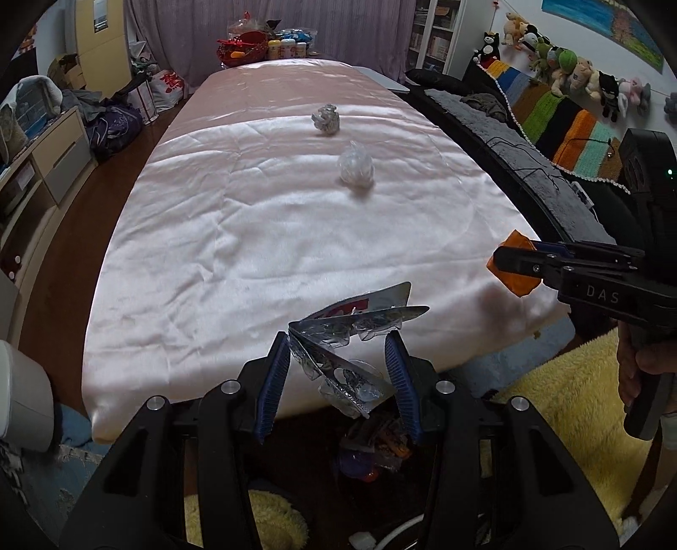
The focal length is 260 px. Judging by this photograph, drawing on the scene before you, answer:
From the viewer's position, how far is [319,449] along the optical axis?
444 mm

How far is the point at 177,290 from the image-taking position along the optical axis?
0.631 ft

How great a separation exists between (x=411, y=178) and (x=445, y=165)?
85 millimetres

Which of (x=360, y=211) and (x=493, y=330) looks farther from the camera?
(x=360, y=211)

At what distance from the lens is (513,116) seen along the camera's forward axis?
45.01 inches

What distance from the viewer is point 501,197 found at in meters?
0.317

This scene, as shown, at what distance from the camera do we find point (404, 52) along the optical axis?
5.739 feet

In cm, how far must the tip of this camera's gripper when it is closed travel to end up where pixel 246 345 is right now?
7.8

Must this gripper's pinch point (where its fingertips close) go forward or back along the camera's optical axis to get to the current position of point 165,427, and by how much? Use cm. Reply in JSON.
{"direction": "back", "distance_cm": 7.7}

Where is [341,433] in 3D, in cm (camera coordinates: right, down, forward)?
(0.4, 33.0, 45.9)

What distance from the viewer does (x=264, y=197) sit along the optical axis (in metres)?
0.265

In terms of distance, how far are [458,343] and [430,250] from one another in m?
0.095

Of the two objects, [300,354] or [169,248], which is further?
[169,248]

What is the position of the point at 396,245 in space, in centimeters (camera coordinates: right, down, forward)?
(5.4, -2.5, 24.2)

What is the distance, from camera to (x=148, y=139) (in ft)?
3.883

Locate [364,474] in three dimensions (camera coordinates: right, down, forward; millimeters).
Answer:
(48, 388, 390)

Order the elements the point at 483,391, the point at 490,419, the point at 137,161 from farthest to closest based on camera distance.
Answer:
the point at 137,161 → the point at 483,391 → the point at 490,419

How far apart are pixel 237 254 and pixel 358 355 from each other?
135 mm

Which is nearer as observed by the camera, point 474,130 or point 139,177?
point 139,177

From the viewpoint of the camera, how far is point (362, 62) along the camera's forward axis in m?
1.828

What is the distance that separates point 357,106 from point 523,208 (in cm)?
80.5

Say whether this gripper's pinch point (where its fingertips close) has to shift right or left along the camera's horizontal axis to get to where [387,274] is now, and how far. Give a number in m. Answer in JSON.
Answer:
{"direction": "right", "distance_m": 0.042}

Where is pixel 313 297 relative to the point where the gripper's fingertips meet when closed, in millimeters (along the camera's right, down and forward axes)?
(-20, -15, 72)

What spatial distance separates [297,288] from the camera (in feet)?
0.675

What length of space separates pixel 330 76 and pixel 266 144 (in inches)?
19.11

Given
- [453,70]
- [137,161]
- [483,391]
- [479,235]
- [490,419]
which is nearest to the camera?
[490,419]

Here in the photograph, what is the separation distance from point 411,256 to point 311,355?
15.1 centimetres
